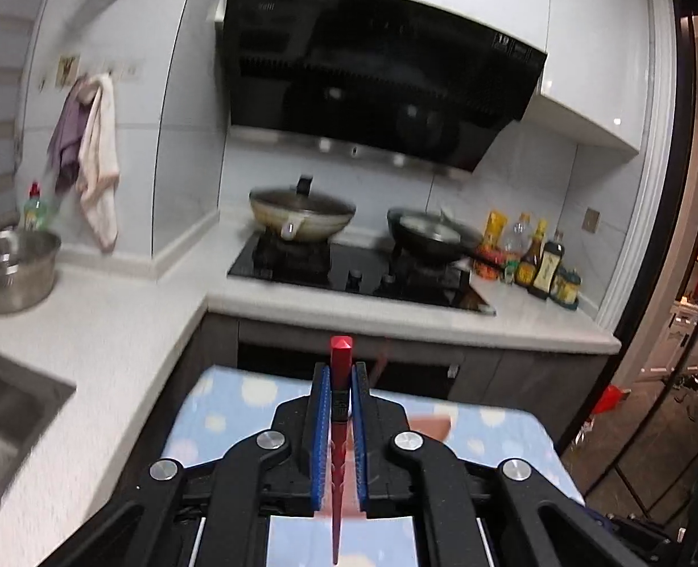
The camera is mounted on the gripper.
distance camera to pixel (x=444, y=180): 1.283 m.
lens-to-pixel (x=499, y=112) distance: 0.890 m.
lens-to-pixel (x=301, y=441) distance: 0.080 m.
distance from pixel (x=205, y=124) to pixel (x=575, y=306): 1.444 m.
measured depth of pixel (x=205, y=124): 0.890 m.
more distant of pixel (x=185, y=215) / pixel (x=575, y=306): Pixel (x=575, y=306).
